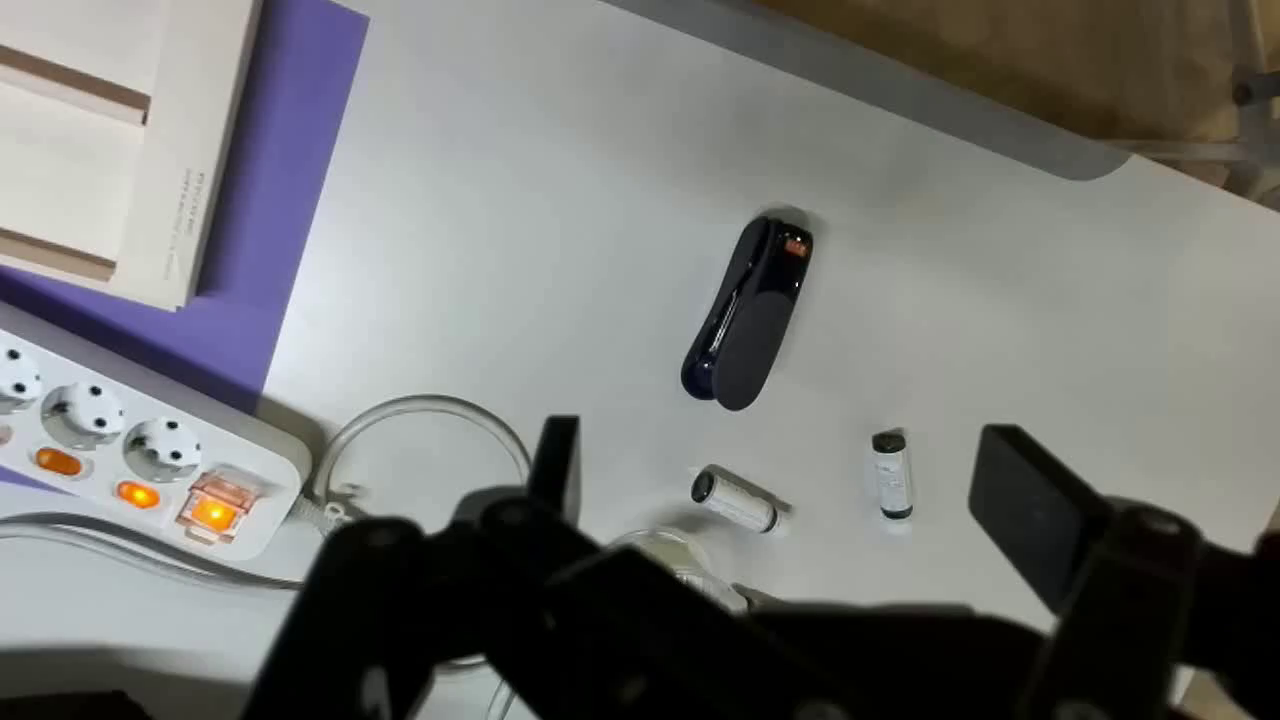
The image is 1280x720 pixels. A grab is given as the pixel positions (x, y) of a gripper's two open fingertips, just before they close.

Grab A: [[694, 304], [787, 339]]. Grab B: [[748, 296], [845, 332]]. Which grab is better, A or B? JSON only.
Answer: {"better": "A", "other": "finger_hits_object"}

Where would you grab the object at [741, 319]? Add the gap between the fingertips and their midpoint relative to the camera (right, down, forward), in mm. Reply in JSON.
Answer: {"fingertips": [[691, 298], [794, 334]], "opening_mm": 79, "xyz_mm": [67, -31, 491]}

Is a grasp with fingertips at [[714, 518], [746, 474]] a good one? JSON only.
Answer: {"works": true}

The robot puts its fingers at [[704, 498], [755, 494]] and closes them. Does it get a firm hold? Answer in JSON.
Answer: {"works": false, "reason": "too_narrow"}

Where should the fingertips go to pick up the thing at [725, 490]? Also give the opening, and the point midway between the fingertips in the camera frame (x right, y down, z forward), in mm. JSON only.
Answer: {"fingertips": [[719, 524], [750, 473]], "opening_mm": 45, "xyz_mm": [68, 101, 548]}

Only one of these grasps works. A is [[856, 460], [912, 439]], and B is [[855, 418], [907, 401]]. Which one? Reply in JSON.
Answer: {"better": "A", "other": "misses"}

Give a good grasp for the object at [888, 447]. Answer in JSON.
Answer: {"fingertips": [[862, 489], [913, 475]]}

